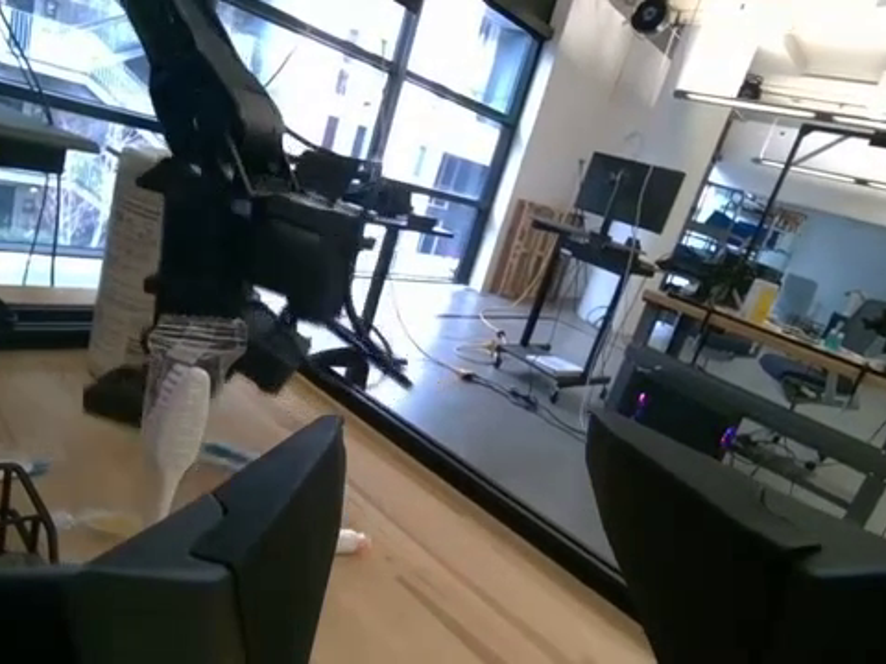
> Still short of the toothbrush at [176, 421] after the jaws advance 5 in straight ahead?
yep
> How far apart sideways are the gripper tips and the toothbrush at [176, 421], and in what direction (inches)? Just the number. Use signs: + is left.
+5.9
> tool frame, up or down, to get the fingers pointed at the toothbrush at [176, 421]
down
